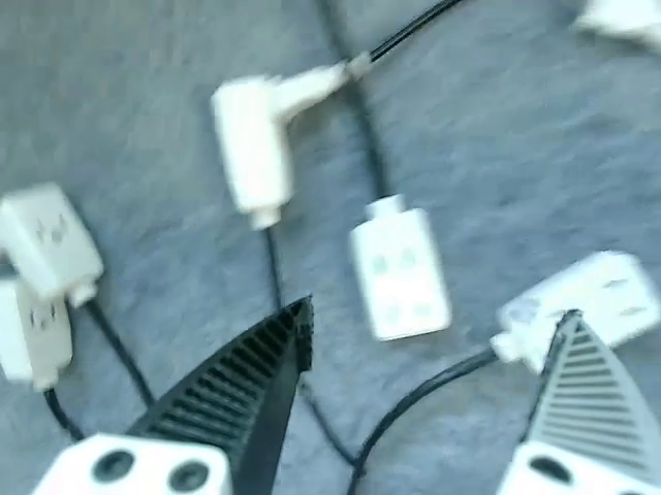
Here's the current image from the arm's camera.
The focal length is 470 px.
The white plug seen at (254,134) lies at roughly 0.195 m from the camera.
In camera coordinates, the socket seen at (400,269) has a depth of 0.195 m.
The spot at pixel (223,54) is at a depth of 0.227 m.
Of the spot at pixel (553,202) and the spot at pixel (251,429), the one farther from the camera is the spot at pixel (553,202).
The camera's distance to the spot at pixel (370,360) is greater than its distance to the spot at pixel (555,408) by 0.129 m.
